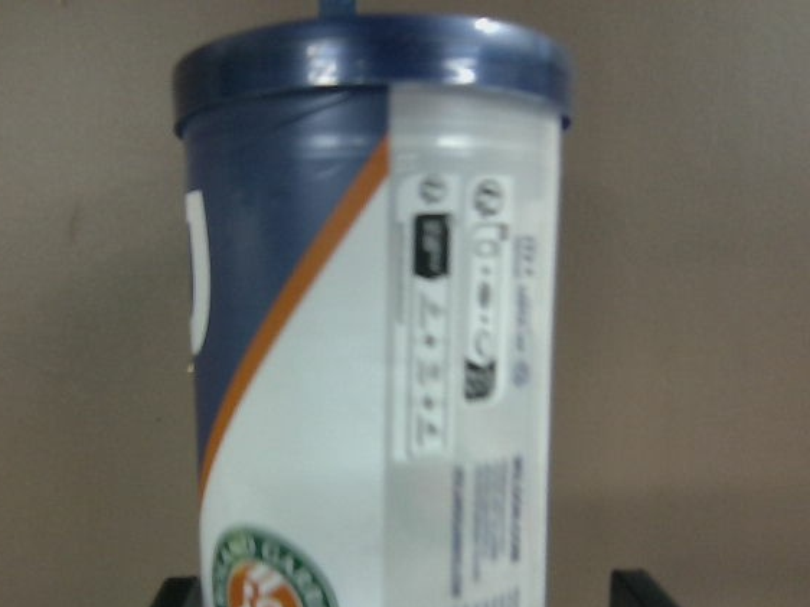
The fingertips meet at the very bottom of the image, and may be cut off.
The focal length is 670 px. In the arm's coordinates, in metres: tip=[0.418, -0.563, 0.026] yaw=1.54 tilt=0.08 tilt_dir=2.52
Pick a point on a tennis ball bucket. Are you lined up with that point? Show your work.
Tennis ball bucket: pixel (378, 361)
Where the gripper would land: (390, 551)
Offset right in the image: about -0.009 m
Offset up in the image: about 0.058 m
Image right, in the arm's axes = (cos(yaw), sin(yaw)) = (cos(1.54), sin(1.54)) = (0.031, 1.000)
Image up, in the arm's axes = (-sin(yaw), cos(yaw)) = (-1.000, 0.031)
Move = offset right * image right + offset up * image up = -0.009 * (0.031, 1.000) + 0.058 * (-1.000, 0.031) = (-0.058, -0.007) m
Goal = tip + move = (0.418, -0.563) + (-0.058, -0.007) = (0.360, -0.570) m
Length of the move = sqrt((-0.058)^2 + (-0.007)^2) = 0.058 m
Lined up (within 0.02 m)? 0.058 >= 0.02, so no
